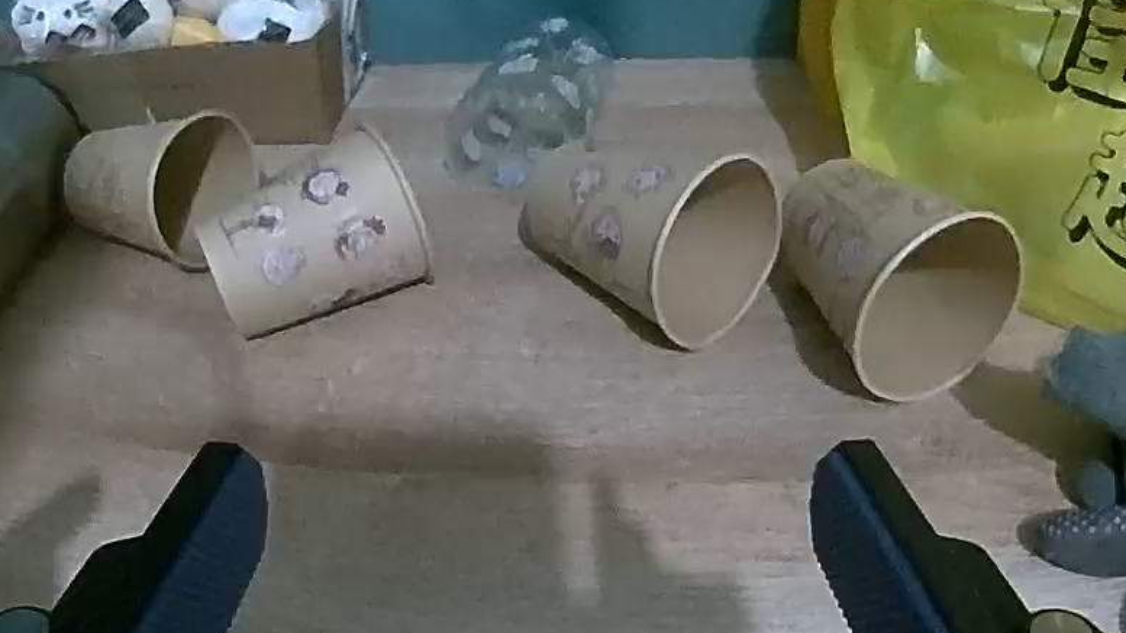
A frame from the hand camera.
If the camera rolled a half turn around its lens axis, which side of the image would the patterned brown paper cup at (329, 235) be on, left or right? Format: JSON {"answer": "right"}
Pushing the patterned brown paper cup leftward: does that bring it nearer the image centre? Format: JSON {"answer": "no"}
